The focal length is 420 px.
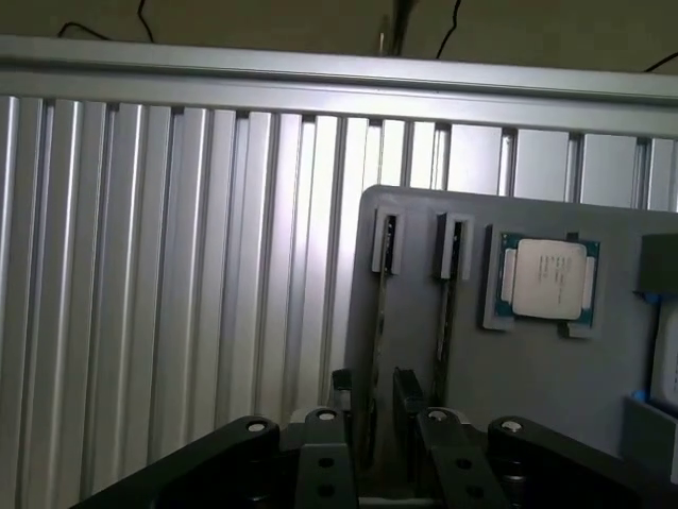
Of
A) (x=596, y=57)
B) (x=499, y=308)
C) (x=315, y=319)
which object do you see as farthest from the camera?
(x=596, y=57)

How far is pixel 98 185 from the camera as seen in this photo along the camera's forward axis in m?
0.256

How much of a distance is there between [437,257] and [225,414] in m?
0.157

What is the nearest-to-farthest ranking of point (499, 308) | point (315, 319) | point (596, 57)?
point (499, 308)
point (315, 319)
point (596, 57)

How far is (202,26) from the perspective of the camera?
1107 mm

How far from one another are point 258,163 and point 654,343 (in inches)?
9.97

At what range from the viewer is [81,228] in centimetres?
25.6

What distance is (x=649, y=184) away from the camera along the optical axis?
0.246 m

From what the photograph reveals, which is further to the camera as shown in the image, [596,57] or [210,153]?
[596,57]

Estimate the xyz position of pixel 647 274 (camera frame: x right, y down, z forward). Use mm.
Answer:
(171, 11, 229)

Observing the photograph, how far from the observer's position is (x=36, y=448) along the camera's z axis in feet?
0.835

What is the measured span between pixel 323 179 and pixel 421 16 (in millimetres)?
1021

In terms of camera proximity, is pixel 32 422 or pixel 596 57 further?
pixel 596 57

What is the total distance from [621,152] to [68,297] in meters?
0.345

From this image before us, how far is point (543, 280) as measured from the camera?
0.739 ft

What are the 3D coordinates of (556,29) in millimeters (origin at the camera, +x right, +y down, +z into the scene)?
(555, -576, 1063)

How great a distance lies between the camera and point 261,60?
25.2 centimetres

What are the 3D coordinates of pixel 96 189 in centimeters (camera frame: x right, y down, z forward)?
(-15.0, -4.0, 25.6)

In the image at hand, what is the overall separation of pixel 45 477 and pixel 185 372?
110 mm

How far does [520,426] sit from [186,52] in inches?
10.35

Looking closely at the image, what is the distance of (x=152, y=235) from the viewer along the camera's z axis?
0.835 ft

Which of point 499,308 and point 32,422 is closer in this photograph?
point 499,308

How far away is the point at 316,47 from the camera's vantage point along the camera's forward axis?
3.586ft
